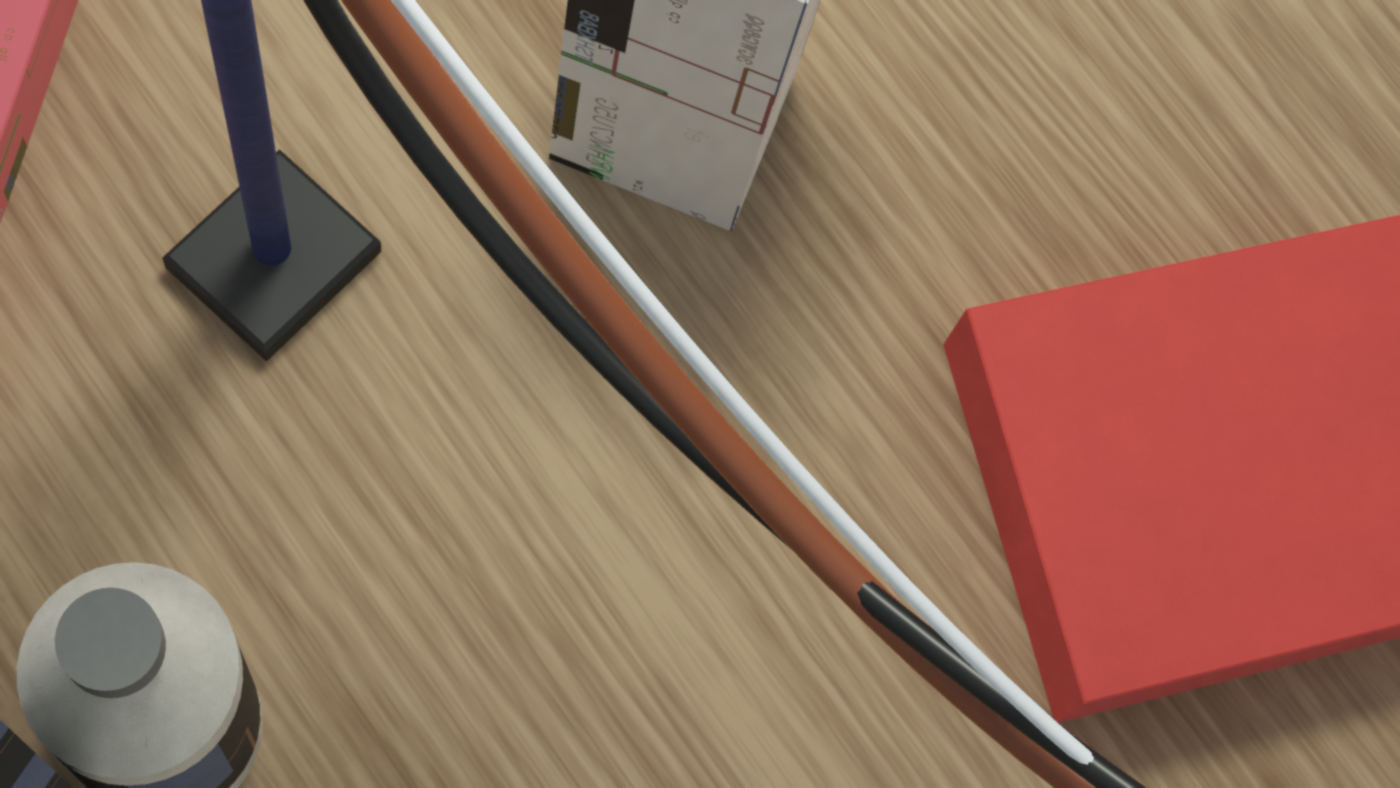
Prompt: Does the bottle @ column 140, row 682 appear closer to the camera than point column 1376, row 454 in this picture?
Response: Yep

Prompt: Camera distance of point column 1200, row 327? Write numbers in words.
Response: Eight hundred ninety millimetres

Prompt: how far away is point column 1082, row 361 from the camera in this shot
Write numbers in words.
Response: Eight hundred eighty-one millimetres

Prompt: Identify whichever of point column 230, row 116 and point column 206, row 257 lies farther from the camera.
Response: Point column 206, row 257

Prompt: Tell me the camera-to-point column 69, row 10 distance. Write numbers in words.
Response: Nine hundred eighteen millimetres

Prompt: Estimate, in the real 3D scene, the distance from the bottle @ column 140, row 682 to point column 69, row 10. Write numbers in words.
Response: Three hundred twenty-one millimetres

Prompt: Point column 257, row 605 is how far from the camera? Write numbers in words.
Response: Eight hundred sixty-nine millimetres

